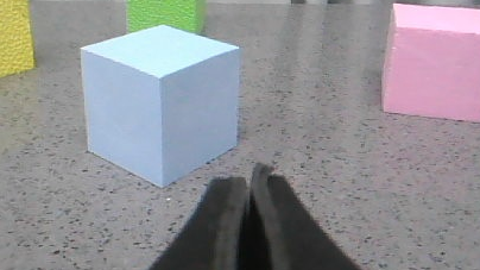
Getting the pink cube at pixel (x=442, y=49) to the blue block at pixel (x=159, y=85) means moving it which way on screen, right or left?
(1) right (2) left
2
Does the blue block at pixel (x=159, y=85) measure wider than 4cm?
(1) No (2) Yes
2
